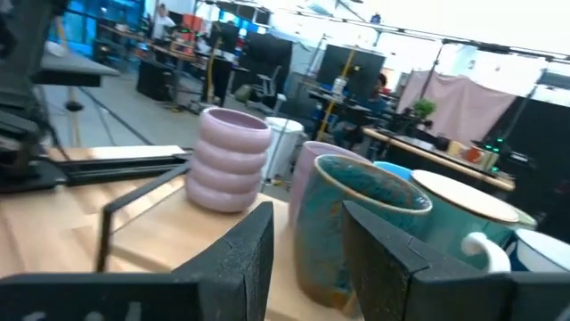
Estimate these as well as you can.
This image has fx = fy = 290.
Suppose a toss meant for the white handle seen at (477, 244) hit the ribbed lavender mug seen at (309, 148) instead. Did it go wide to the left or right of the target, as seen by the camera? left
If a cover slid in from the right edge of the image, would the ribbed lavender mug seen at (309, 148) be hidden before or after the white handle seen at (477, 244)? after
